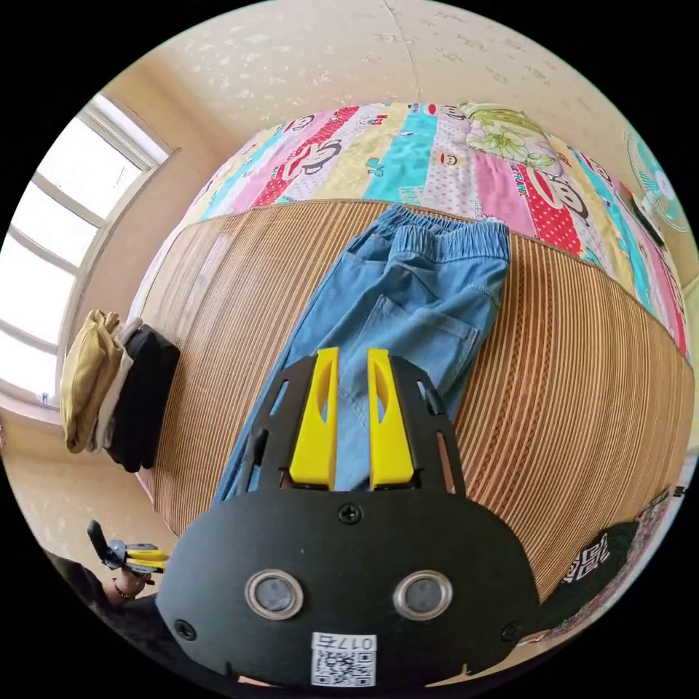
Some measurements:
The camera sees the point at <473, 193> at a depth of 10.1 inches.
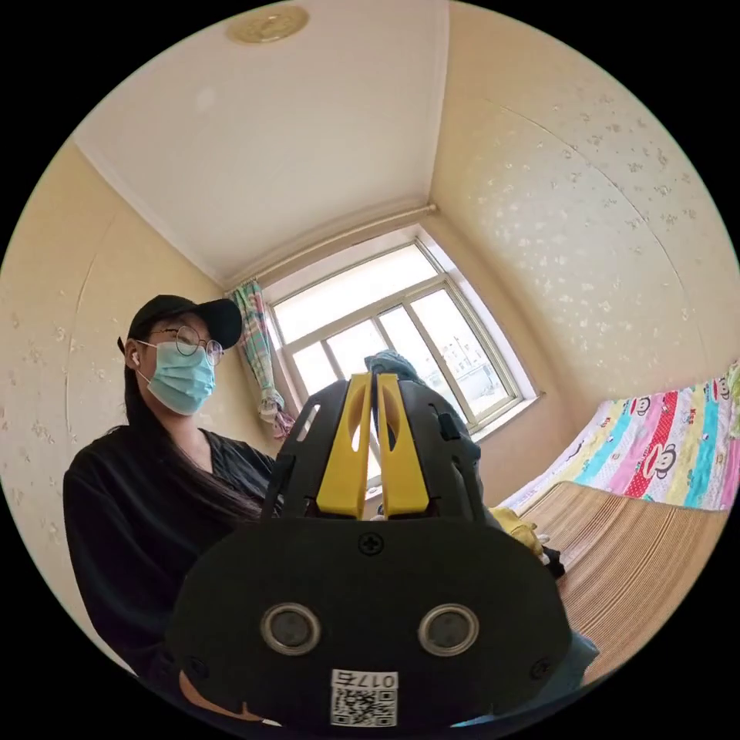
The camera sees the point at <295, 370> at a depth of 72.2 inches.
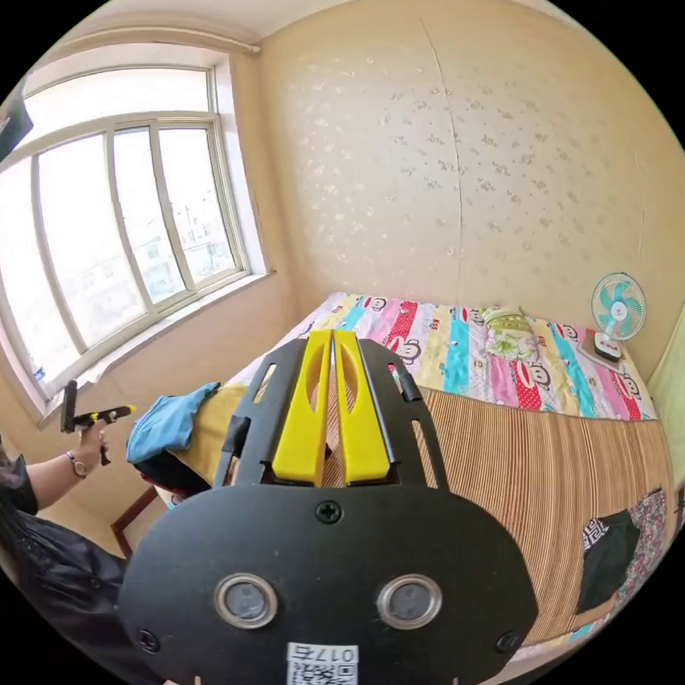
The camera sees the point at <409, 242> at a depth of 51.9 inches.
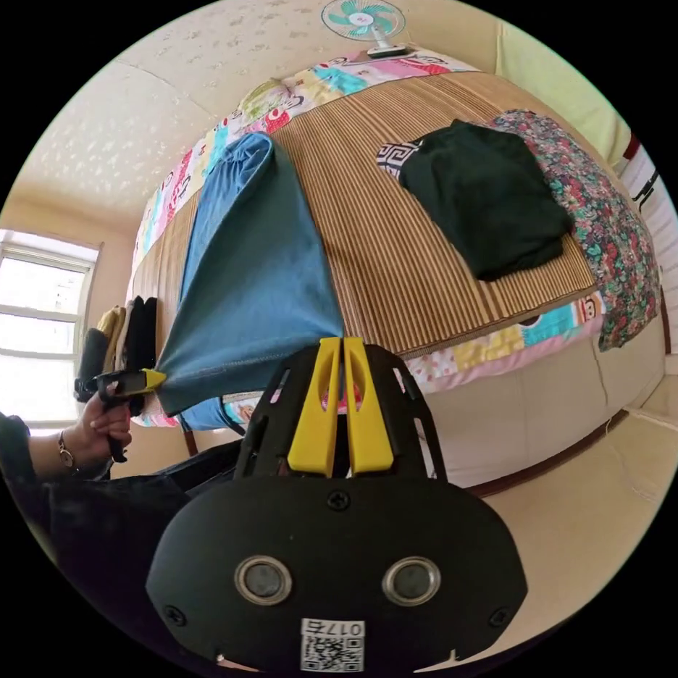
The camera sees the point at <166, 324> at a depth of 21.4 inches.
